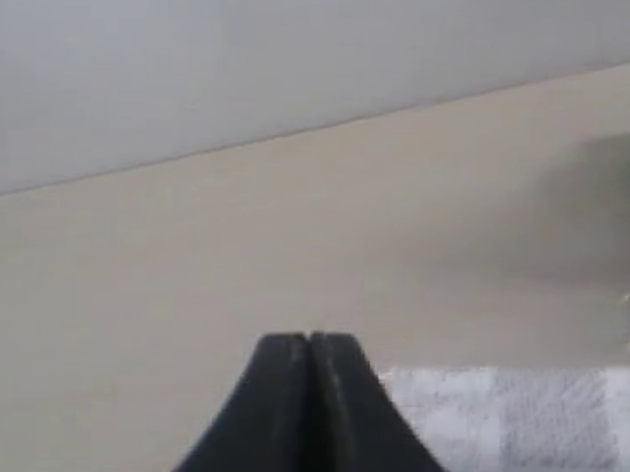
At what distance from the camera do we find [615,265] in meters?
0.474

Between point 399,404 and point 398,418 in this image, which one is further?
point 399,404

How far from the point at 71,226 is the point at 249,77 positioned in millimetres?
178

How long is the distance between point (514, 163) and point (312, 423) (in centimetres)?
51.5

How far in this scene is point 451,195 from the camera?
1.857 feet

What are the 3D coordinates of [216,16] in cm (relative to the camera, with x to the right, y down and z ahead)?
(-7.4, -16.6, 62.6)

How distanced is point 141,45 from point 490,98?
28.4 cm

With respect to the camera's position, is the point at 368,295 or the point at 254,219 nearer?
the point at 368,295

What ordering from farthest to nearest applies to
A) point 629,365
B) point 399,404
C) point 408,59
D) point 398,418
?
point 408,59 > point 629,365 > point 399,404 > point 398,418

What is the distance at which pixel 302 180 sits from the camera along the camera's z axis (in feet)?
2.030

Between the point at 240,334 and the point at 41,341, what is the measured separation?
12.1 cm

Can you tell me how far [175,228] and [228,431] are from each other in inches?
20.02

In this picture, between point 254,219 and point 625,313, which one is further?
point 254,219

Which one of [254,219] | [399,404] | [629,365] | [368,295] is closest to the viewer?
[399,404]

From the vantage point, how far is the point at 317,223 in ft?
1.850

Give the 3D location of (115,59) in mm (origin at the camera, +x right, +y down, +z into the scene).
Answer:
(-152, -135, 632)

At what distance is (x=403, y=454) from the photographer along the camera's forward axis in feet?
0.283

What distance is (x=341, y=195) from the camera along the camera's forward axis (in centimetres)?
59.0

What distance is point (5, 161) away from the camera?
0.666 meters

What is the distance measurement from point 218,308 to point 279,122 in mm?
232

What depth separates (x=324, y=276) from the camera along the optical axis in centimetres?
51.1

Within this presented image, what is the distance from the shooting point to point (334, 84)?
67.4 cm

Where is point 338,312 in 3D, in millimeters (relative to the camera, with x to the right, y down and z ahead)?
(13, 43, 478)
